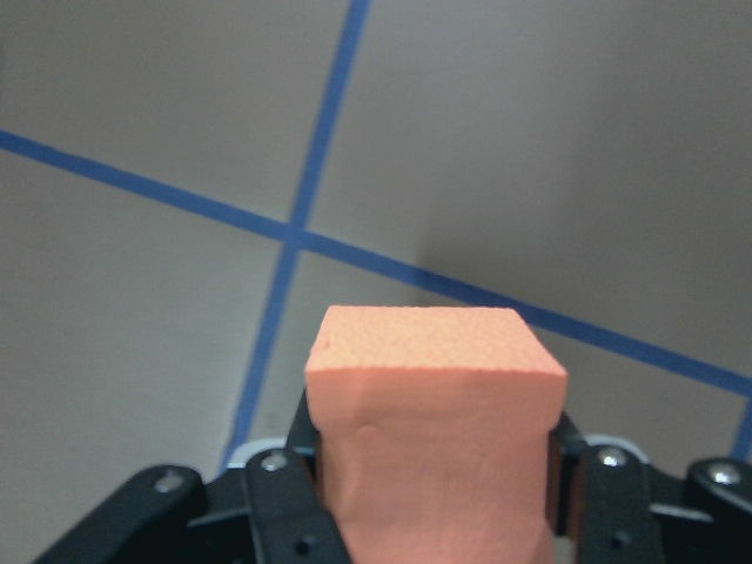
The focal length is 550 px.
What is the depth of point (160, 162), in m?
0.284
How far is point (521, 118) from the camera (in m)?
0.272
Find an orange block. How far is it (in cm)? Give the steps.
Pixel: (435, 402)
Edge pixels: (321, 434), (547, 437)
Span in pixels = √((547 - 321)² + (437 - 434)²) = 226 px
Actual span ≈ 5.4 cm
Distance = focal length · actual span / span in pixels = 550 · 5.4 / 226 = 13.1 cm
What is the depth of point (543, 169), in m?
0.272
